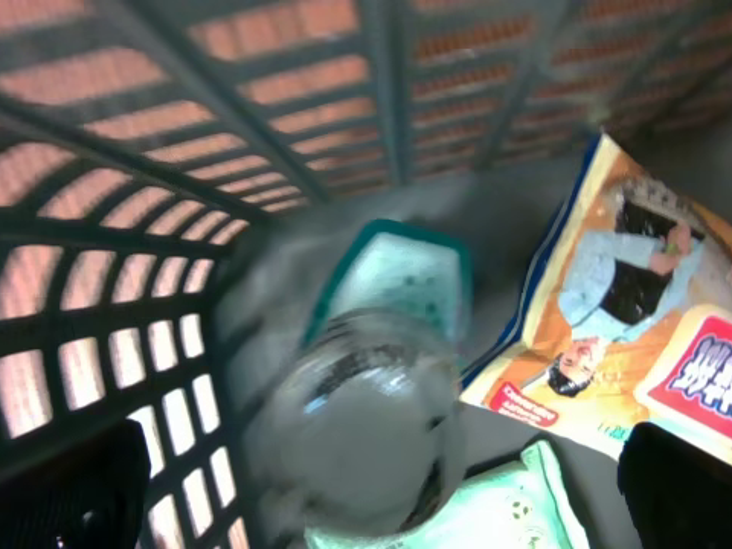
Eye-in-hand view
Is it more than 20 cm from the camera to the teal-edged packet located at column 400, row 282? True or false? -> False.
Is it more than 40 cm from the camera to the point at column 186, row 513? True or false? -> False.
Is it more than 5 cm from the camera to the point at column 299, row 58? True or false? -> True.
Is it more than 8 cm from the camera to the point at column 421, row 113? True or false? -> True.
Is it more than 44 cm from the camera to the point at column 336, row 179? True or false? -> False.
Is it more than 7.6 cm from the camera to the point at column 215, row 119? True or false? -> True.
